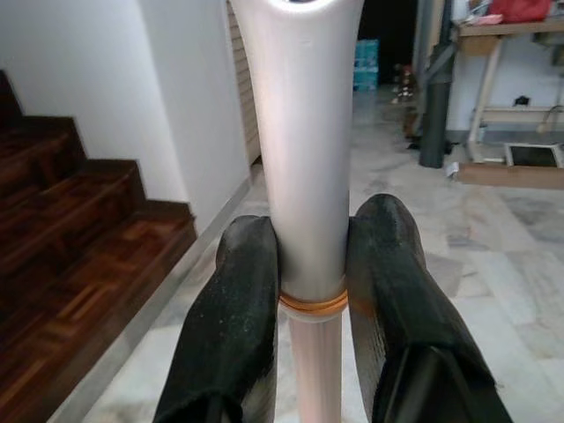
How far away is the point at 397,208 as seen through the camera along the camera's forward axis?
0.10 metres

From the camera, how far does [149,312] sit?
1.05m

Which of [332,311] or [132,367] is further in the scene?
[132,367]

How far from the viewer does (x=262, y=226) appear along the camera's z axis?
0.09 meters

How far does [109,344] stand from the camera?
0.91 metres

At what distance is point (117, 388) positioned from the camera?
90.0 centimetres

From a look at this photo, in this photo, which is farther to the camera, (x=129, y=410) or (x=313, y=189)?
(x=129, y=410)

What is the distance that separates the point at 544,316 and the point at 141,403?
3.603 feet

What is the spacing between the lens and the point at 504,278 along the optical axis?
1.14 metres

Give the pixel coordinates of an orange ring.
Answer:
[312,305]

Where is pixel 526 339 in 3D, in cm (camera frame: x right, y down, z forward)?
(63.8, 34.1, 95.1)

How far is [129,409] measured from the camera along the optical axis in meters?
0.85

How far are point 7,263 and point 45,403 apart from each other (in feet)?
1.14

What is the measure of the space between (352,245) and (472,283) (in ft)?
3.96

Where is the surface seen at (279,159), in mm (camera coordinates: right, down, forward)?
(-1, -11, 78)

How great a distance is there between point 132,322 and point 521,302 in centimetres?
111.5

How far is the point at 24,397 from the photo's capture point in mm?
747

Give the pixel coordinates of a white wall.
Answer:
[98, 89]

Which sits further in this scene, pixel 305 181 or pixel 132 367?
pixel 132 367
